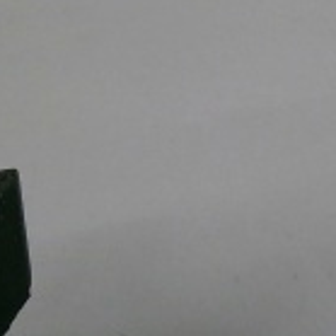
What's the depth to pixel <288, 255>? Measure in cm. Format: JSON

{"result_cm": 15.6}

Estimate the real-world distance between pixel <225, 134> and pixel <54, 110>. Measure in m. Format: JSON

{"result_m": 0.060}

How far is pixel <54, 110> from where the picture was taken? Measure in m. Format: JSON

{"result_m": 0.187}

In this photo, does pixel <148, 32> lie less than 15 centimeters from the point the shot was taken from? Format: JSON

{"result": false}

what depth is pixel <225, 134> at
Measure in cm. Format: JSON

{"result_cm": 18.3}

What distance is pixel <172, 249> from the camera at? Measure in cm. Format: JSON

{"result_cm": 15.6}

